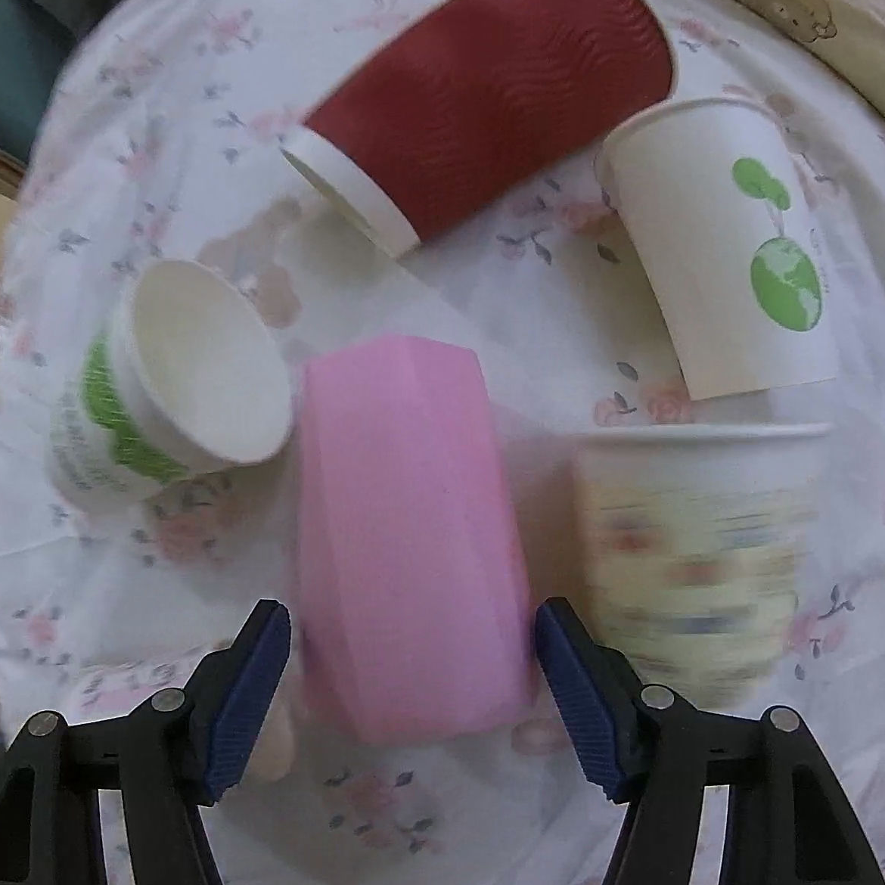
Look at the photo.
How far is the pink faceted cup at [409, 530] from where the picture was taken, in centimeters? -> 10.0
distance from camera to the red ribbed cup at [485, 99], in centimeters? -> 10.1
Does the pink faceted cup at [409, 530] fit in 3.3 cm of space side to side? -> No.
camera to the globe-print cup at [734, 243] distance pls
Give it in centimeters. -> 8.4
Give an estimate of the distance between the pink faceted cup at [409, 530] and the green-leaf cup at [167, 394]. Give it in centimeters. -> 7.1
